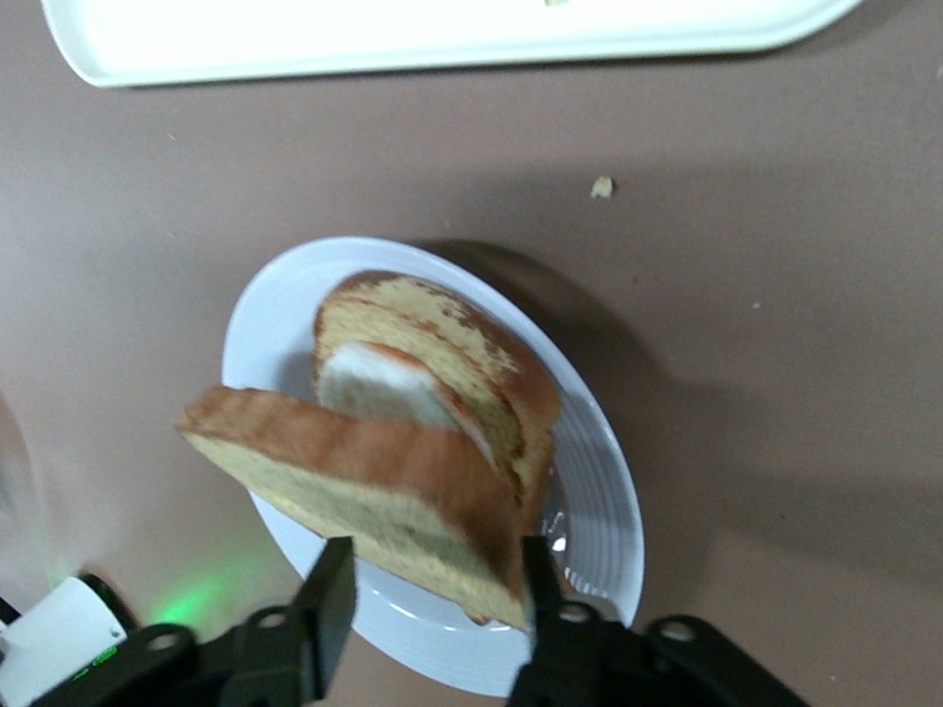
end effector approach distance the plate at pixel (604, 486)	30 millimeters
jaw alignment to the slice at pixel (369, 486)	left: 16 millimeters / up: 29 millimeters
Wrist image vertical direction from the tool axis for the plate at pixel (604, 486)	up
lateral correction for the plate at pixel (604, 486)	right: 55 millimeters
